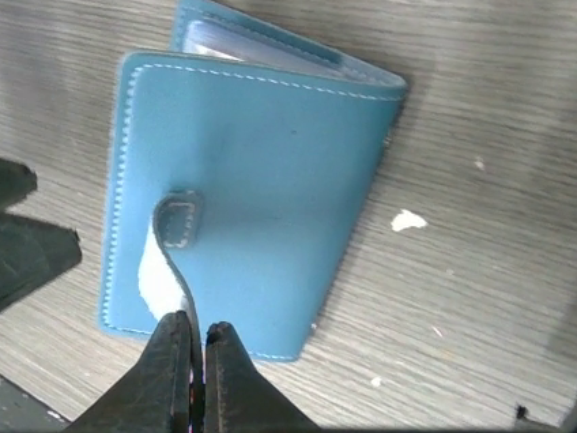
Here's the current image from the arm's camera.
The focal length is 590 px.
Depth to the spot at x=91, y=180, please.
(a) 0.247 m
(b) 0.509 m
Answer: (a)
Which is closer to the camera if you compare the spot at x=274, y=121 and the spot at x=457, y=338?
(a) the spot at x=274, y=121
(b) the spot at x=457, y=338
Answer: (a)
0.074 m — is the spot at x=208, y=285 closer than that to the camera?
(a) No
(b) Yes
Answer: (a)
What distance separates the spot at x=38, y=425 from the camera?
(a) 0.353 m
(b) 0.182 m
(c) 1.337 m
(d) 0.687 m
Answer: (a)
Distance of the spot at x=91, y=180 relative to the spot at x=415, y=138?
(a) 0.141 m
(b) 0.654 m
(c) 0.303 m
(d) 0.065 m
Answer: (a)
